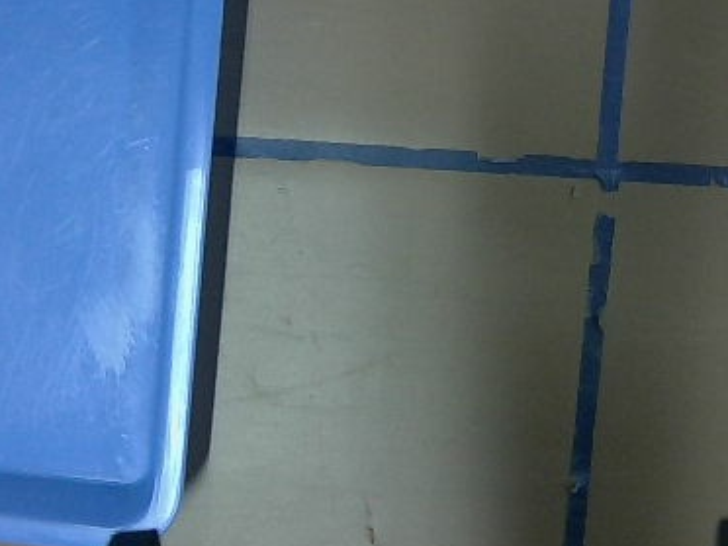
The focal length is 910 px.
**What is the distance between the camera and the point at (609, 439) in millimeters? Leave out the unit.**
460

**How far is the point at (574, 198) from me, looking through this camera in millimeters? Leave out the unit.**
440

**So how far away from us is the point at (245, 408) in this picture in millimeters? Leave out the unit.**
466

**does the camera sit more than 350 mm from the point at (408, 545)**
Yes

